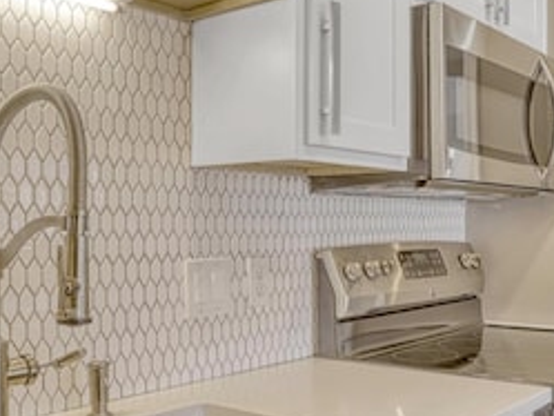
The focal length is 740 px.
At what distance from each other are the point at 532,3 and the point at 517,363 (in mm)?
1161

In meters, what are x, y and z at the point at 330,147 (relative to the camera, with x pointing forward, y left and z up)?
(1.50, -0.11, 0.12)

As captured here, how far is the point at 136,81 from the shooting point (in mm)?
1550

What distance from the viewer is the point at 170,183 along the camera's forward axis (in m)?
1.60

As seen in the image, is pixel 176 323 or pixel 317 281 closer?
pixel 176 323

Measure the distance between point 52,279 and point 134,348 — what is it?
226mm

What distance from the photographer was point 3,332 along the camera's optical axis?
4.31 feet

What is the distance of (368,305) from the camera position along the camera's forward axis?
1981mm

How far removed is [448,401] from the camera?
137cm

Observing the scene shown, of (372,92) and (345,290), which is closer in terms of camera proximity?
(372,92)

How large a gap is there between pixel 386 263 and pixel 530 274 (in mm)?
590

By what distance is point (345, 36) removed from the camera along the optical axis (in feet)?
5.11

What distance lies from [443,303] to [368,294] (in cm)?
39

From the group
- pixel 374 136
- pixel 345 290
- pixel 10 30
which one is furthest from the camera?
pixel 345 290

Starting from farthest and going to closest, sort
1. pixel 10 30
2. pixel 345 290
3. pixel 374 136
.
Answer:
pixel 345 290, pixel 374 136, pixel 10 30

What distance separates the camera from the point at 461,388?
58.3 inches

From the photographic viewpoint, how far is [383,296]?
6.67 ft

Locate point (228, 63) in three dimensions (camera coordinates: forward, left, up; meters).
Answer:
(1.56, 0.09, 0.29)

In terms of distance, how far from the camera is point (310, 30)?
147cm

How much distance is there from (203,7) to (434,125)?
58 centimetres

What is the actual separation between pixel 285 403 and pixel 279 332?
1.45ft

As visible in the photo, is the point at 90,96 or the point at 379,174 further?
the point at 379,174

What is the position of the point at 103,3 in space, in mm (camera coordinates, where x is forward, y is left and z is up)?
(1471, 317, 380)
